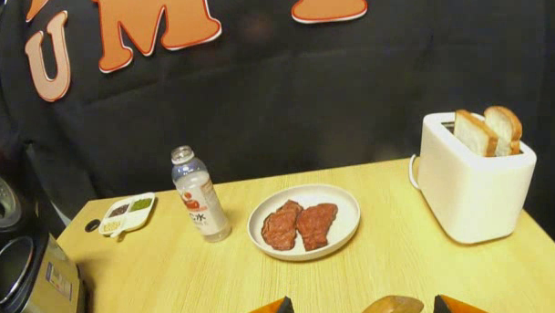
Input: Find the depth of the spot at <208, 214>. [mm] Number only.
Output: 509
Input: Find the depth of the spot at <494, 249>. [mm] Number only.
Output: 329
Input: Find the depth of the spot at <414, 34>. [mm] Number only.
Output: 562
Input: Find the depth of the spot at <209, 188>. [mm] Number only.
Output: 506
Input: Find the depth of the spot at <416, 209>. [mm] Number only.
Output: 479
